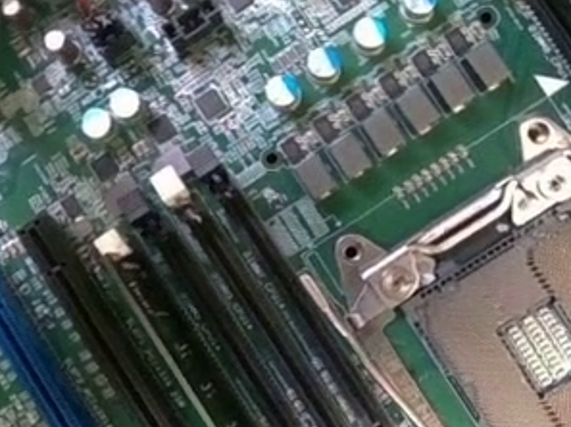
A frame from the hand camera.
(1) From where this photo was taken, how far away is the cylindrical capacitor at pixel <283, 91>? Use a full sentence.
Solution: The range from the camera to the cylindrical capacitor at pixel <283, 91> is 19.3 cm.
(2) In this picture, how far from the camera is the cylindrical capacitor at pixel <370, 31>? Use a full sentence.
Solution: Looking through the camera, the cylindrical capacitor at pixel <370, 31> is about 19.0 cm away.
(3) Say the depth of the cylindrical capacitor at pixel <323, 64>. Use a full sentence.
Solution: The estimated depth of the cylindrical capacitor at pixel <323, 64> from the camera is 19.2 cm.
